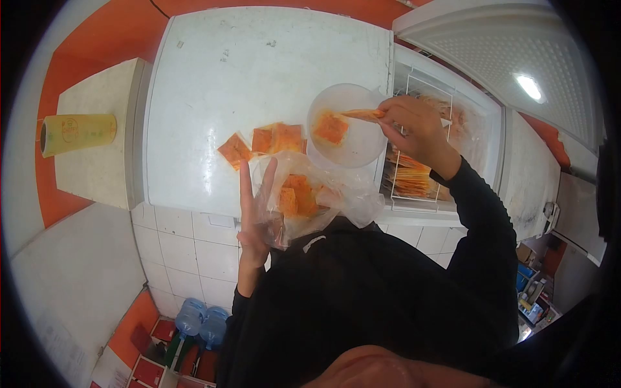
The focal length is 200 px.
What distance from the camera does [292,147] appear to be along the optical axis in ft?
1.55

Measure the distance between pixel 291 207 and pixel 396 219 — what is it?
428 millimetres

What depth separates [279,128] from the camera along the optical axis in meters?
0.47

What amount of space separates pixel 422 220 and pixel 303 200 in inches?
20.66

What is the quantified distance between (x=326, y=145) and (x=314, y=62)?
23.1 cm

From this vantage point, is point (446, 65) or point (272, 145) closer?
point (272, 145)

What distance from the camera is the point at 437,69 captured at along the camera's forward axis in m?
0.54

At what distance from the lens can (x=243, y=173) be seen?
267 millimetres

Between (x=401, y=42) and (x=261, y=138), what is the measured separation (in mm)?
594

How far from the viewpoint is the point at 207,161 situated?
47.6 centimetres

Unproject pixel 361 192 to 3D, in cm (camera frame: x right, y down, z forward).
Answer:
(12.5, 0.2, 44.6)

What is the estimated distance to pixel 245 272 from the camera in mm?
293

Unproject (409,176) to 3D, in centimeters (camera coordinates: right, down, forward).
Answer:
(40.7, -6.0, 72.0)

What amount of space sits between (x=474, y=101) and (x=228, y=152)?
3.404ft

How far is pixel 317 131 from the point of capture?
0.48m

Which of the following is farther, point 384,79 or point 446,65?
point 446,65

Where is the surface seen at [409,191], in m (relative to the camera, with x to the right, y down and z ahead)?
(0.403, -0.003, 0.716)

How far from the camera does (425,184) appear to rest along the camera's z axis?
74.3 centimetres

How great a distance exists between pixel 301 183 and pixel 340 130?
16.6 cm

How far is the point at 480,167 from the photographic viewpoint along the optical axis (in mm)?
732
